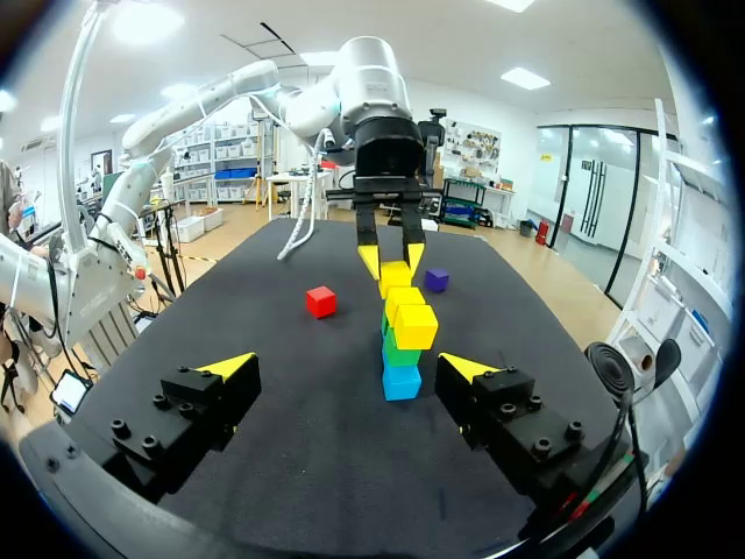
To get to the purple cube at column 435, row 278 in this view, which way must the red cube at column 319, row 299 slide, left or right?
right

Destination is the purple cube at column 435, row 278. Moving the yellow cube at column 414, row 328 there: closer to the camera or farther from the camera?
farther

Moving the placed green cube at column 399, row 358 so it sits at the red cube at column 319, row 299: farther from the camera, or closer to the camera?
farther

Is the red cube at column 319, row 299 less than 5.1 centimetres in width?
yep

